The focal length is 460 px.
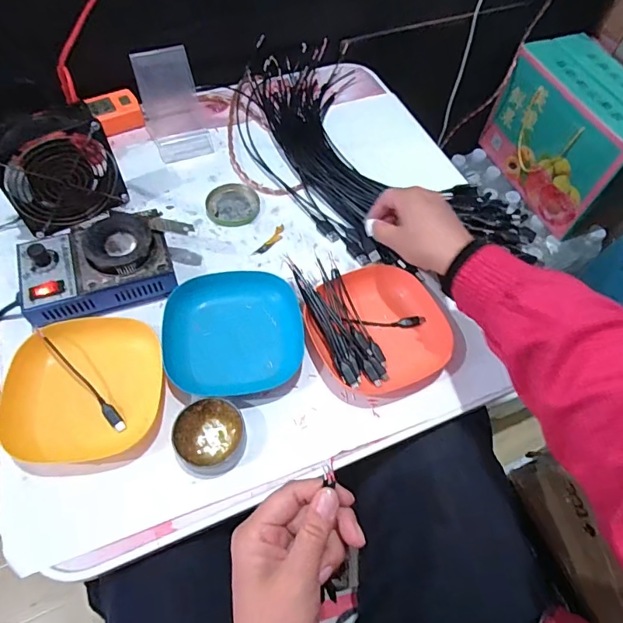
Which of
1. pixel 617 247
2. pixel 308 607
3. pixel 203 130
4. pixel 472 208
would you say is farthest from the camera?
pixel 617 247

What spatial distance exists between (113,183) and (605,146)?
0.824 meters

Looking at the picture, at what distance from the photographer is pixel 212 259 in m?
0.540

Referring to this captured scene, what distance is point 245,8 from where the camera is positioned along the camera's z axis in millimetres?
661

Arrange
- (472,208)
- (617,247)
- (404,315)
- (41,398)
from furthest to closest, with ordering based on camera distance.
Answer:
(617,247)
(472,208)
(404,315)
(41,398)

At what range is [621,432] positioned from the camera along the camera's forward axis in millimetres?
316

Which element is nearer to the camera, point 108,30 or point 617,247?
point 108,30

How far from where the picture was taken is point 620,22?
2.848 feet

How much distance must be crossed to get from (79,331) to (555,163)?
0.899m

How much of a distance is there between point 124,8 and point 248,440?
0.585m

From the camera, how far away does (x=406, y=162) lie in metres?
0.640

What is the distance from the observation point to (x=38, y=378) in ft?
1.424

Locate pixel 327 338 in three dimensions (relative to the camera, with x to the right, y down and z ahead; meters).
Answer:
(0.016, 0.027, 0.467)

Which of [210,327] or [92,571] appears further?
[210,327]

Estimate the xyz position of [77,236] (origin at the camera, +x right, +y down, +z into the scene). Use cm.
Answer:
(-25.1, -8.0, 49.0)

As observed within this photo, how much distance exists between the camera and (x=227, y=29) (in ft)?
2.186

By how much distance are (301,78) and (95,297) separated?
47.0 cm

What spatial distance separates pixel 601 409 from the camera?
0.323m

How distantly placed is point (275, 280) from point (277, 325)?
0.050 meters

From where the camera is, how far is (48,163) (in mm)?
494

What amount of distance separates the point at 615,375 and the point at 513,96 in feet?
2.706

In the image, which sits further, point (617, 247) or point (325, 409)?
point (617, 247)

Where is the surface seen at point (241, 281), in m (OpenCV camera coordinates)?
(-0.075, -0.032, 0.491)
